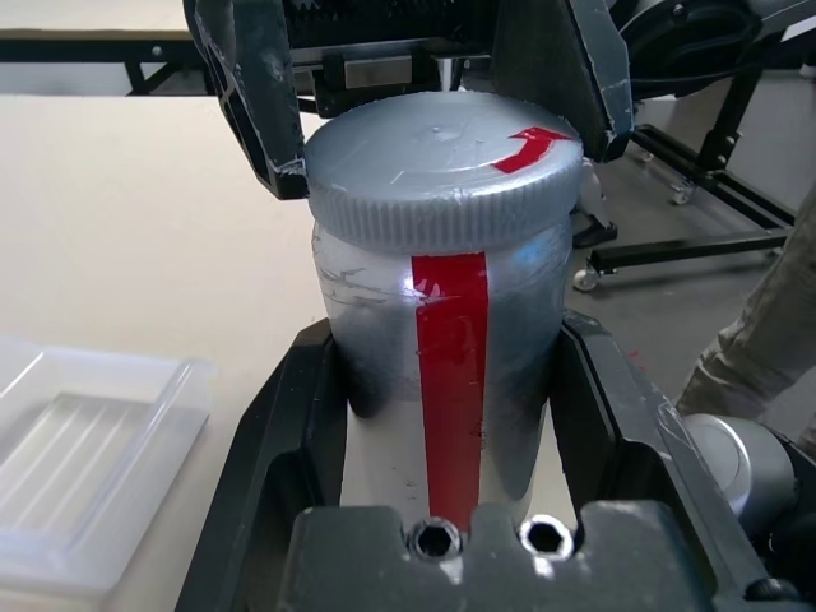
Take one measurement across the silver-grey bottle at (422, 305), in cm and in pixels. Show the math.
Physical size ≈ 4.5 cm
Edge pixels: (324, 296), (559, 319)
Apparent size = √((559 − 324)² + (319 − 296)²) = 236 px
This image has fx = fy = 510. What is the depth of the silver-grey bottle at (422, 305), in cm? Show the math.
Depth = focal length × physical size ÷ apparent size = 510 × 4.5 ÷ 236 = 9.7 cm
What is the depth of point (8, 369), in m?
0.273
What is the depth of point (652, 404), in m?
0.083
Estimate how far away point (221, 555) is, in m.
0.065
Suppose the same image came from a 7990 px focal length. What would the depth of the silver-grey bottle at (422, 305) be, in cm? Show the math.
Depth = focal length × physical size ÷ apparent size = 7990 × 4.5 ÷ 236 = 152.4 cm
